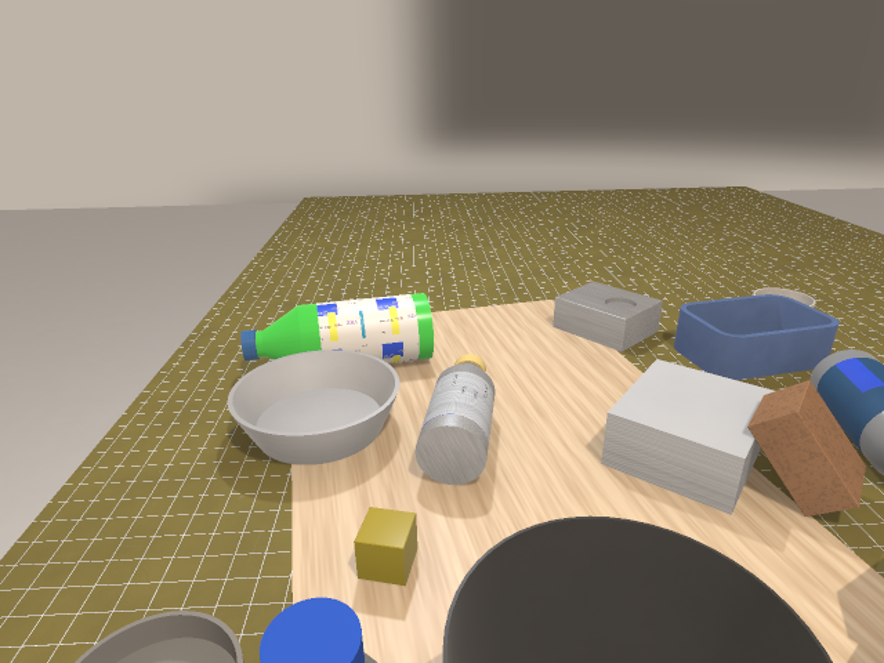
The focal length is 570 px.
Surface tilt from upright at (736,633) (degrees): 0
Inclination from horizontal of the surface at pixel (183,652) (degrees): 0
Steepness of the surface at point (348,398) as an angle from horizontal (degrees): 0
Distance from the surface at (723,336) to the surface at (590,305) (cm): 14
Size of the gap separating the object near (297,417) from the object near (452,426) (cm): 3
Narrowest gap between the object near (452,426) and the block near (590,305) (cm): 17
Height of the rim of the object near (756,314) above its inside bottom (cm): 4
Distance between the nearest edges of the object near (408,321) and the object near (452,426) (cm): 5
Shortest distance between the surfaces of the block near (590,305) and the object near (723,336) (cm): 3
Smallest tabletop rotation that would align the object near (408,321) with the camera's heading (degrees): 77
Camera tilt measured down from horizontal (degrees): 25
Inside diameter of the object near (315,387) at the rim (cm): 13
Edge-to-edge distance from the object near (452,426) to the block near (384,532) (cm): 6
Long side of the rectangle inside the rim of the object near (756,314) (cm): 12
